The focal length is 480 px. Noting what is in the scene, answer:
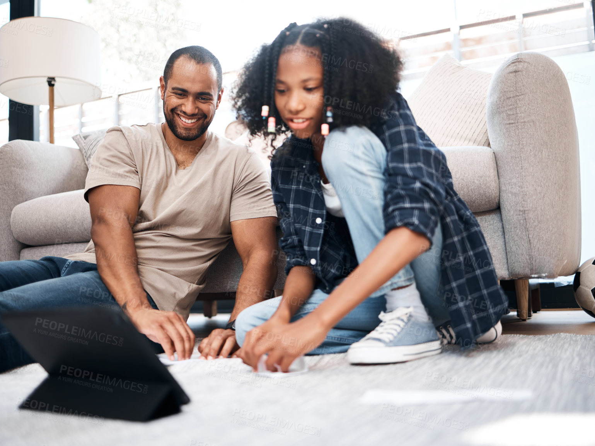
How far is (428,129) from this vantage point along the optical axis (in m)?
1.64

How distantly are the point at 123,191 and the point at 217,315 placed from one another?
1.59 metres

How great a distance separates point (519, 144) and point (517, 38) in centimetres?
131

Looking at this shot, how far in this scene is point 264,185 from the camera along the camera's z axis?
50.3 inches

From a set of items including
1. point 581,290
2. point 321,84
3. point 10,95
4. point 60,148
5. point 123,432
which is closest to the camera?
point 123,432

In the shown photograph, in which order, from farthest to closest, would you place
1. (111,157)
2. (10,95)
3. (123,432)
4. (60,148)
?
1. (10,95)
2. (60,148)
3. (111,157)
4. (123,432)

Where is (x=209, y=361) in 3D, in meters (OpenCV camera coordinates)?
(-0.17, 0.26, 0.92)

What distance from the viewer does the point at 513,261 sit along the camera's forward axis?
4.08ft

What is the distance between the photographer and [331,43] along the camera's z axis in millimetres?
873

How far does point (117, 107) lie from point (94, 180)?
2.14m

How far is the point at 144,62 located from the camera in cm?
298

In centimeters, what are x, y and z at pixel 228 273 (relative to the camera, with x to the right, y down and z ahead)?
(-20, 15, 141)

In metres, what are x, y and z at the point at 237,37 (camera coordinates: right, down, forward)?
(-0.34, -1.07, 2.78)

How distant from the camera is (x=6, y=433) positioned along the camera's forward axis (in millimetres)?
493

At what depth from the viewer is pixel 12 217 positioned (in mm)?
1740

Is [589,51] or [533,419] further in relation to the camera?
[589,51]

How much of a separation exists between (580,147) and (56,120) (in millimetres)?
3128

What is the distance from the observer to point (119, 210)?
1.16 meters

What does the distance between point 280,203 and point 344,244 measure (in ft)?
0.53

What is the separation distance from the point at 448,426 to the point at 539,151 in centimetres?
95

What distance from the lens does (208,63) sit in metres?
1.27

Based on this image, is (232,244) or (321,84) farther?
(232,244)

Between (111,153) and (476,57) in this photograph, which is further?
(476,57)
